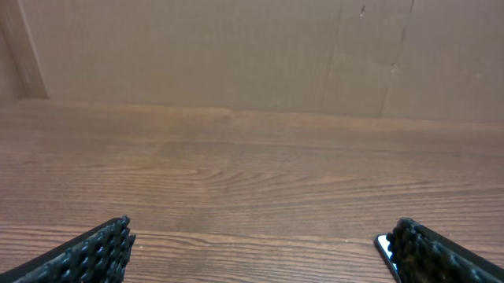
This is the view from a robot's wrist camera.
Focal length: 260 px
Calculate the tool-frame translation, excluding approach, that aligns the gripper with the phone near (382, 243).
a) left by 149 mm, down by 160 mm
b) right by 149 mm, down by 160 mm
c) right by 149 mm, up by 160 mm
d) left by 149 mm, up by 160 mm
b
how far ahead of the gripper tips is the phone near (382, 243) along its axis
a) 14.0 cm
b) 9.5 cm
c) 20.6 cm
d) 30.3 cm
a
